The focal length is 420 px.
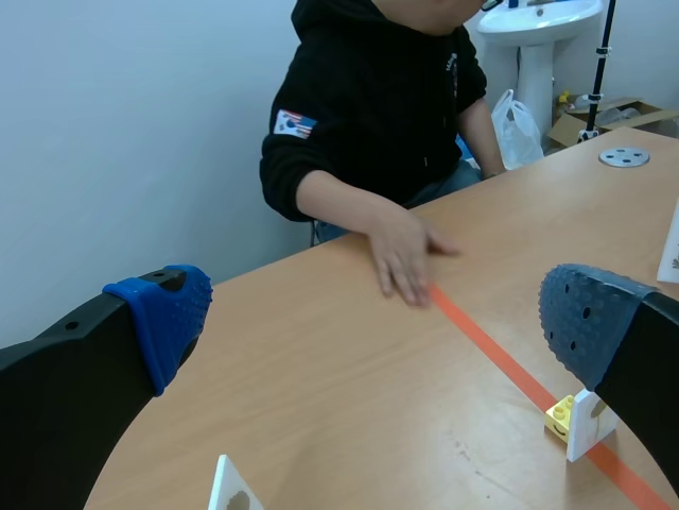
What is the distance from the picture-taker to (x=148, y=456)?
44.2 centimetres

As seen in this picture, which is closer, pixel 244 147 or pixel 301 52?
pixel 301 52

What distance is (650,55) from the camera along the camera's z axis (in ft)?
7.98

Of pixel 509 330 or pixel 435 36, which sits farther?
pixel 435 36

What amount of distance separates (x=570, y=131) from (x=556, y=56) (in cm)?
64.0

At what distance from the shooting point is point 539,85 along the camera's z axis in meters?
2.56

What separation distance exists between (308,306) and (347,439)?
8.55 inches

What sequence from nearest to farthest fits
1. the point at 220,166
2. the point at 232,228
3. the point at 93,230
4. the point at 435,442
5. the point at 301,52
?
1. the point at 435,442
2. the point at 301,52
3. the point at 93,230
4. the point at 220,166
5. the point at 232,228

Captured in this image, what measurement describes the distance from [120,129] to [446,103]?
686 mm

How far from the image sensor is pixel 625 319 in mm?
82

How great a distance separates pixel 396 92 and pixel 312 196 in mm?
272

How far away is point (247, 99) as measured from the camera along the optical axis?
3.347 ft

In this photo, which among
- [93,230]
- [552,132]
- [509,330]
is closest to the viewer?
[509,330]

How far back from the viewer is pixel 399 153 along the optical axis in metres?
0.85

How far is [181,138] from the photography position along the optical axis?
96.2 cm

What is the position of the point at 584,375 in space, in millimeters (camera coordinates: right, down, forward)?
(56, 26, 96)

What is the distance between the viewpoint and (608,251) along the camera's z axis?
559 mm

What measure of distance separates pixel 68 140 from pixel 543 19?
8.292ft

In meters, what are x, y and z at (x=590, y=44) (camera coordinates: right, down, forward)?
(1.551, -1.385, 2.593)

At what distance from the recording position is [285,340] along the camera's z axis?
54.4 centimetres

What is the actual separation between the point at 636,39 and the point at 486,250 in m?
2.69

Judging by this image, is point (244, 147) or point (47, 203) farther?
point (244, 147)

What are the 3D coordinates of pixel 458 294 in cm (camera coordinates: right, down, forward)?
(15.1, 4.0, 54.8)
